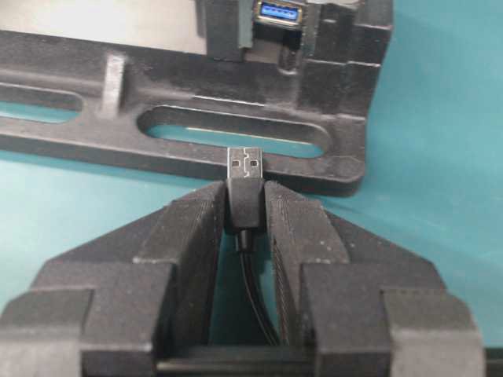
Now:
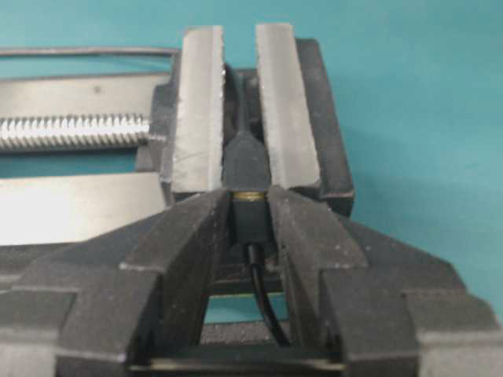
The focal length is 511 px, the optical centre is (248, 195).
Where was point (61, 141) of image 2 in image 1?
out of view
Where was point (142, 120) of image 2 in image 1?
out of view
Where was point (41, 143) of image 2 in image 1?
out of view
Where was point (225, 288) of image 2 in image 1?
[243, 124]
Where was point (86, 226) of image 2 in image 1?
[115, 32]
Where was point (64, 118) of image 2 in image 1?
out of view
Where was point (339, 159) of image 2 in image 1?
[382, 0]
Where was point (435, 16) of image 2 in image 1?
out of view
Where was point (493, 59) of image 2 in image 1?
out of view
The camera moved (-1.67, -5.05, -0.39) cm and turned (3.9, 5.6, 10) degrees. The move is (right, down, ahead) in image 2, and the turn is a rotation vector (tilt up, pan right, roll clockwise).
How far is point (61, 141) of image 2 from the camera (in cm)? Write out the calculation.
In image 1: out of view, so can't triangulate
Depth ≈ 21.9 cm
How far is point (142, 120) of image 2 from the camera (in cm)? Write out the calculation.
In image 1: out of view, so can't triangulate
Depth ≈ 22.0 cm
